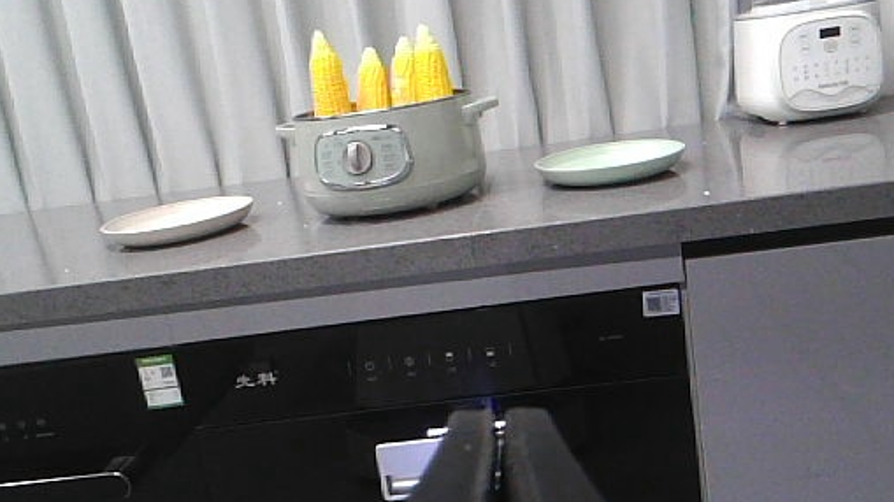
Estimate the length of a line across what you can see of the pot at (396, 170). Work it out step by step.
True size ≈ 12.2 cm
Opposite edges: (387, 110), (402, 209)
Size in pixels = sqrt((402 - 387)^2 + (209 - 110)^2) = 100 px
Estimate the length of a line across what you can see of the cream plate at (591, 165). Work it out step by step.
True size ≈ 18.2 cm
Opposite edges: (539, 172), (682, 153)
Size in pixels = sqrt((682 - 539)^2 + (172 - 153)^2) = 144 px
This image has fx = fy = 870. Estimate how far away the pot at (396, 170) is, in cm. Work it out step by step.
Distance from the camera = focal length * true size / size in pixels = 870 * 12.2 / 100 = 106.1 cm
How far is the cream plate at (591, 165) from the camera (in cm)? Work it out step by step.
Distance from the camera = focal length * true size / size in pixels = 870 * 18.2 / 144 = 110.0 cm
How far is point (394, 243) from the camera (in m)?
0.968
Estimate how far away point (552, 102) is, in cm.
156.2
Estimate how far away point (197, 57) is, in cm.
158.8
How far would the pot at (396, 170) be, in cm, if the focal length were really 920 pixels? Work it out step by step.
Distance from the camera = focal length * true size / size in pixels = 920 * 12.2 / 100 = 112.2 cm
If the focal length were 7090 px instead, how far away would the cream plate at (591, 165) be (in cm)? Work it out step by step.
Distance from the camera = focal length * true size / size in pixels = 7090 * 18.2 / 144 = 896.1 cm
